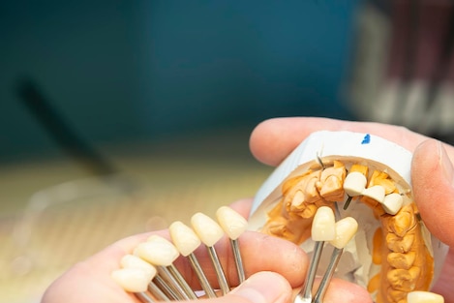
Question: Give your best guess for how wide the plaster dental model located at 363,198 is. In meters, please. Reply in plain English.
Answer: A gripper closing on the plaster dental model located at 363,198 needs an opening of about 0.066 meters.

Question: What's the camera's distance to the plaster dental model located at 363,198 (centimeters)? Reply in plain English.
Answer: The plaster dental model located at 363,198 sits 36.6 centimeters from the camera.

